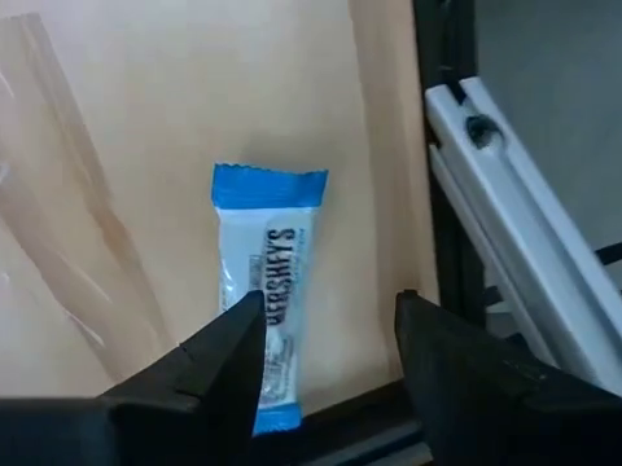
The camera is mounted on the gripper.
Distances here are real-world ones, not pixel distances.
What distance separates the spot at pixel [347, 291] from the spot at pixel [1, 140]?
around 11.4 centimeters
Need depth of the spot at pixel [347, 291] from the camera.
around 15.2 centimeters
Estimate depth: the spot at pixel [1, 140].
around 10.3 centimeters
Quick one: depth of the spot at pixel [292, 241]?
around 12.7 centimeters
